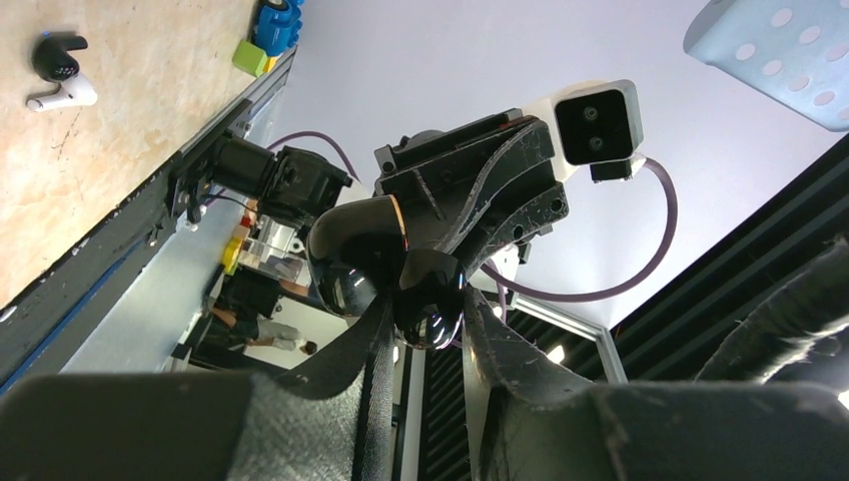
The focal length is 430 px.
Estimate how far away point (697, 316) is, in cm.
226.0
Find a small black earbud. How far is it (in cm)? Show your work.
Location: (54, 64)
Edge pixels: (50, 80), (65, 34)
Size in the image = sqrt((65 - 50)^2 + (80 - 34)^2) = 48 px
Physical size ≈ 2.3 cm
Distance from the camera = focal length * physical size / size in the image = 430 * 2.3 / 48 = 20.6 cm
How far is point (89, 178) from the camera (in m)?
0.276
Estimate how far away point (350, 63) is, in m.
0.736
